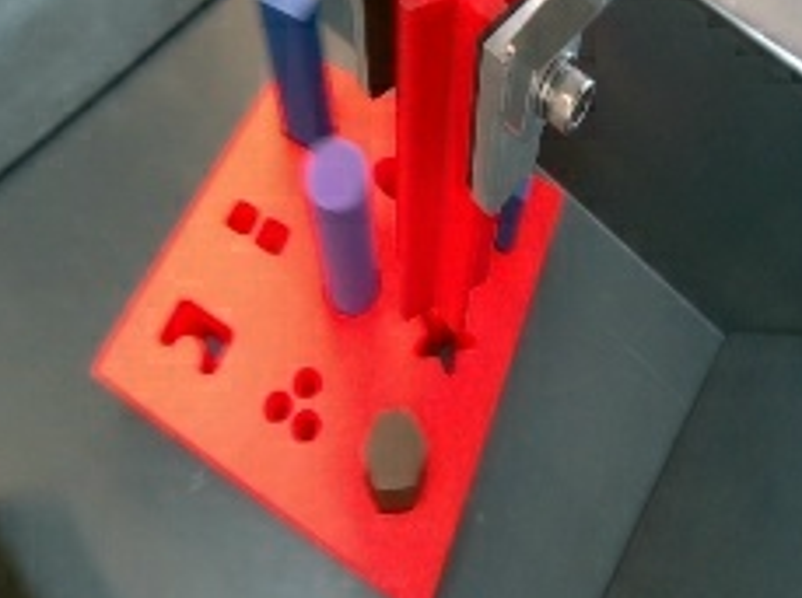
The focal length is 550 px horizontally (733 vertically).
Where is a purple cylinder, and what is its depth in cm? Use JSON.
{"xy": [337, 183], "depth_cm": 27.3}
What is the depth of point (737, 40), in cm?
32.0
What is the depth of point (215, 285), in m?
0.359
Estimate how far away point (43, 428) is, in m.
0.370
